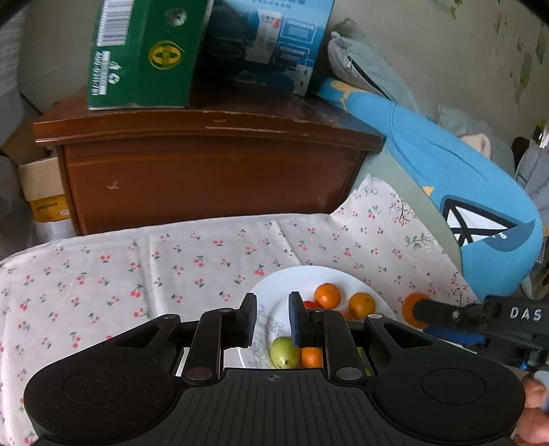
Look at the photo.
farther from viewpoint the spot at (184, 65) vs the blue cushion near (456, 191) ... The blue cushion near (456, 191).
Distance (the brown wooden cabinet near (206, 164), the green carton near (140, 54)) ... 15.9 cm.
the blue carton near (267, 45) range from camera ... 39.8 cm.
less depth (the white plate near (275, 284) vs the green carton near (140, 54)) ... The green carton.
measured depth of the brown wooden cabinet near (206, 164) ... 30.1 cm.
